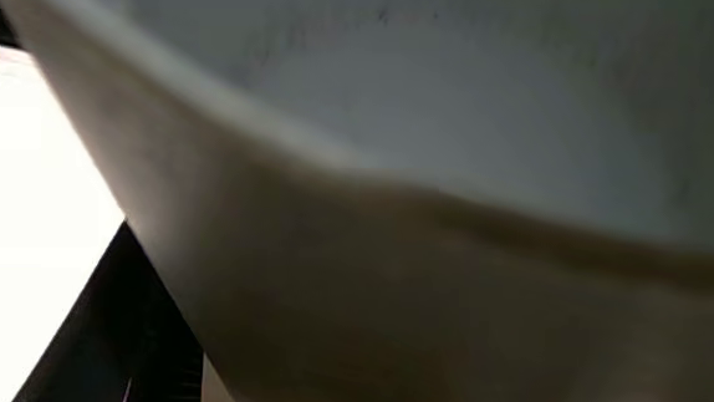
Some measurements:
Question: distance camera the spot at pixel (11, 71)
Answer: 22.0 cm.

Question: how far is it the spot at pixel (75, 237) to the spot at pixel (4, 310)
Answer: 2.3 cm.

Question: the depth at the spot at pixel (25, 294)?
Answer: 17.9 cm.

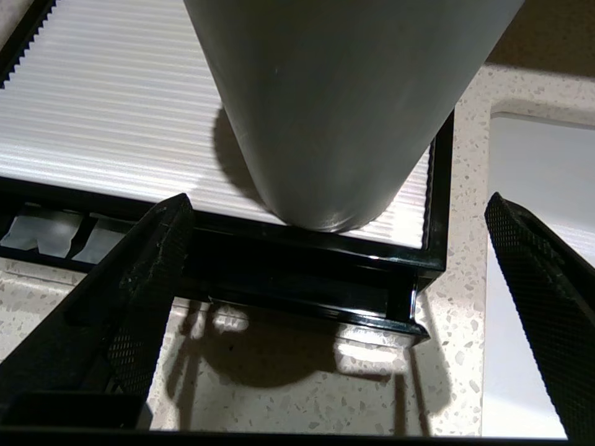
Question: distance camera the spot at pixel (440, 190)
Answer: 15.4 cm.

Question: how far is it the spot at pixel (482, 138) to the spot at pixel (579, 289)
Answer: 17.6 cm.

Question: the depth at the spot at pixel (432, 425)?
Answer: 18.3 cm.

